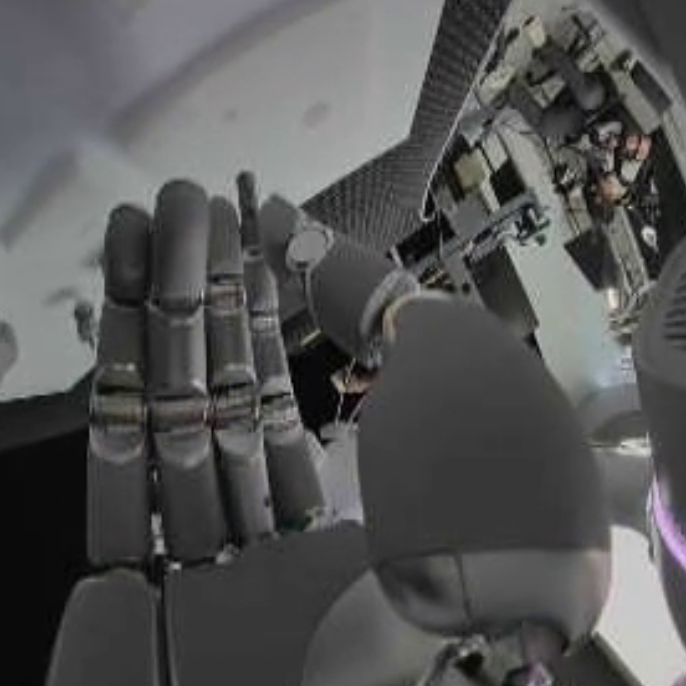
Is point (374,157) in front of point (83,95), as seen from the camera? No
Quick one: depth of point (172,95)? Around 4.0 inches
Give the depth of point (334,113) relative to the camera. Around 6.8 inches
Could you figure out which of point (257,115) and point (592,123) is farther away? Point (592,123)
